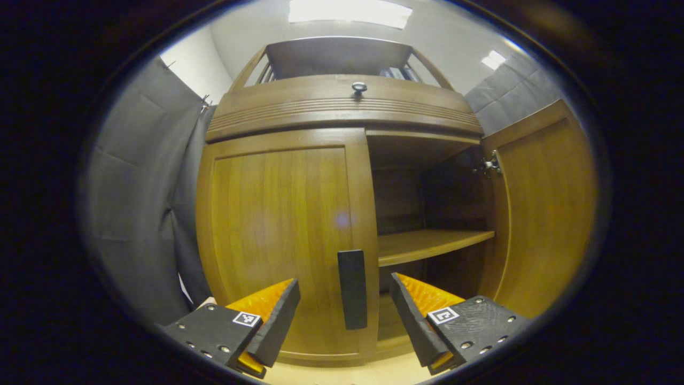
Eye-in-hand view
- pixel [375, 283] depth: 231 millimeters
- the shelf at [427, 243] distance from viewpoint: 301 millimeters
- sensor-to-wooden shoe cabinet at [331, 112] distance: 256 millimeters
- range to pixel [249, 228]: 223 millimeters
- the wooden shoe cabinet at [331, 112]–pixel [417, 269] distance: 667 millimeters
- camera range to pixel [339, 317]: 221 millimeters
